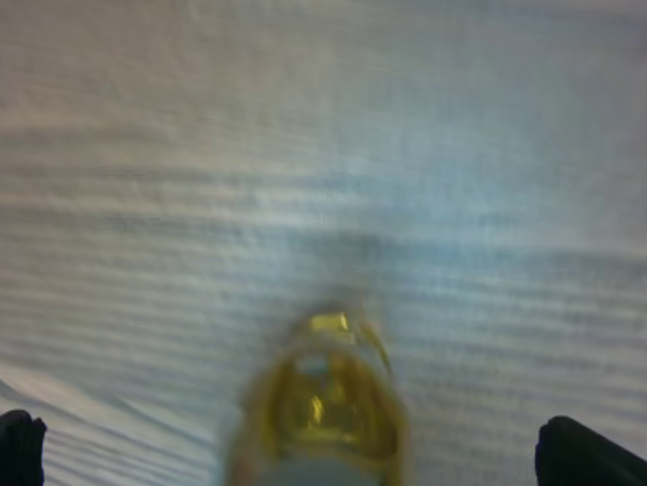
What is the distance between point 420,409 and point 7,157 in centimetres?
22.1

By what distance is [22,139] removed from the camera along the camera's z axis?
24.6cm

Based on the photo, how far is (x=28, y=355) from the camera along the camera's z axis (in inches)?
9.35

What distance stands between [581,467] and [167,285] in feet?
0.622

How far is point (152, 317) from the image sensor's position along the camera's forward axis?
0.774 ft

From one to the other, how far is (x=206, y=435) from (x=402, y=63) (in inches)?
7.29

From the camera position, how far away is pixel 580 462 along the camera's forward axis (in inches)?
3.29

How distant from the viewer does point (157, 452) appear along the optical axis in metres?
0.231

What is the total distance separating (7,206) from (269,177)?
4.90 inches

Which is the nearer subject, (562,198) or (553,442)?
(553,442)

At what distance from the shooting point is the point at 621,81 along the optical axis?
23.3 centimetres

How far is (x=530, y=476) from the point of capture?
222mm

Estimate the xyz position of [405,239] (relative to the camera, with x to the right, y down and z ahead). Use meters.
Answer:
(0.035, -0.001, 0.232)

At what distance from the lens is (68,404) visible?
235 mm

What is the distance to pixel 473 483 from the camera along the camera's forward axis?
223mm

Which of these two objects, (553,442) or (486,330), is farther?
(486,330)

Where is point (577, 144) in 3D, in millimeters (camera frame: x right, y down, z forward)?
(108, -42, 232)

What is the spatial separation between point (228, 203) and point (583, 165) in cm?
15.4

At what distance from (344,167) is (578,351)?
4.93 inches

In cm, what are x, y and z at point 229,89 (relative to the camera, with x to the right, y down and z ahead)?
(-4.3, -7.0, 24.2)
